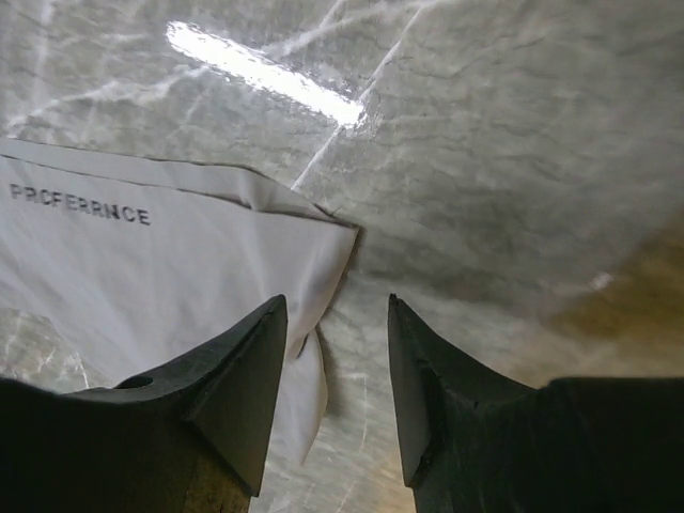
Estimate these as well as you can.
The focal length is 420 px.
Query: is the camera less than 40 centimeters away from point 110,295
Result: Yes
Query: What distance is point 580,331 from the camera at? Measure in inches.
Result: About 5.8 inches.
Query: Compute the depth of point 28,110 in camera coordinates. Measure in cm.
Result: It's roughly 17.9 centimeters from the lens.
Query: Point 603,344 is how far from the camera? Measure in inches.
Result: 5.8 inches or so.
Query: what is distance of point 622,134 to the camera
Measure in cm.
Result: Approximately 11.1 centimeters.
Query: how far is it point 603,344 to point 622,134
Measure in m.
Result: Straight line: 0.076 meters.
